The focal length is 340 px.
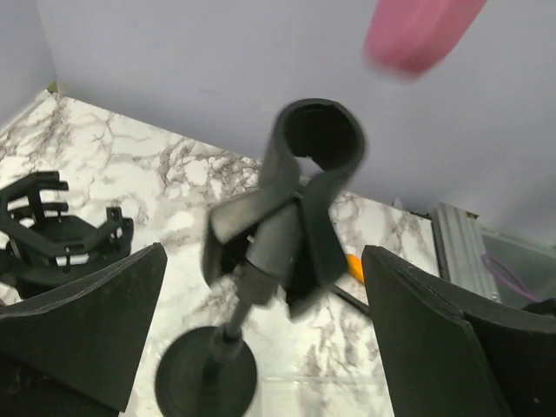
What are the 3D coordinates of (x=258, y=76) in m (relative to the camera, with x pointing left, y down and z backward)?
(0.034, -0.213, -0.532)

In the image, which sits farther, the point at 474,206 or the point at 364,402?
the point at 474,206

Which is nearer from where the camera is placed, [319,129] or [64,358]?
[64,358]

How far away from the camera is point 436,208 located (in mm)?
674

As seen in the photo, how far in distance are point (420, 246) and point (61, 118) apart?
634 mm

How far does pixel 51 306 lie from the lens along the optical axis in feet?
0.27

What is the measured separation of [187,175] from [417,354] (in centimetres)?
49.4

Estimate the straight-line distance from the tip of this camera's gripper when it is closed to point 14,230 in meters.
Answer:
0.18

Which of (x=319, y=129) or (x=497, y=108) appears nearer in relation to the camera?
(x=319, y=129)

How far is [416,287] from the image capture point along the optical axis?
97mm

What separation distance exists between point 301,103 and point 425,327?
11.2 cm

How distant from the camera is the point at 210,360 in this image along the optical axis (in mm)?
353

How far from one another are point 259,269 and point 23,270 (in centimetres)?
18.2

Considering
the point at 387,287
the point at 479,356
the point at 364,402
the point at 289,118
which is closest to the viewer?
the point at 479,356

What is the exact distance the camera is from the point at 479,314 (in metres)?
0.07

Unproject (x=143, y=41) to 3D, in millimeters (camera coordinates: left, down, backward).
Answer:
(210, -263, -518)

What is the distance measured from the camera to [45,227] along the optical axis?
276 millimetres

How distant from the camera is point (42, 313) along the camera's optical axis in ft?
0.25

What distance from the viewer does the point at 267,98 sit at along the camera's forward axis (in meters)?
0.56

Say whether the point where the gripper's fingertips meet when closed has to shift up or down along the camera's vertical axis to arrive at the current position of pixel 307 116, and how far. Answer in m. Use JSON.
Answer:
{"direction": "up", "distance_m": 0.066}

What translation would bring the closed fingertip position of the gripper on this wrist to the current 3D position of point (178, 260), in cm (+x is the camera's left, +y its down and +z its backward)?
(12.8, 4.4, -29.9)

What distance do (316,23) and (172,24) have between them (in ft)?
0.69

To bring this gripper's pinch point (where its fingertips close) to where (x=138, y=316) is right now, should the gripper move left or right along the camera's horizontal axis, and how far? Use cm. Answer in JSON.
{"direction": "left", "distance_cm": 4.4}

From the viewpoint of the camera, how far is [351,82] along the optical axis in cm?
51.6

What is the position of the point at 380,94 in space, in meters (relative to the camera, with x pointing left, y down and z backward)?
(-0.155, -0.183, -0.523)

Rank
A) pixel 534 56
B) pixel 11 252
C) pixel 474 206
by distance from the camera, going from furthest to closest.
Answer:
pixel 474 206, pixel 534 56, pixel 11 252

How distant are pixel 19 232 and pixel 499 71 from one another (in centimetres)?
57.9
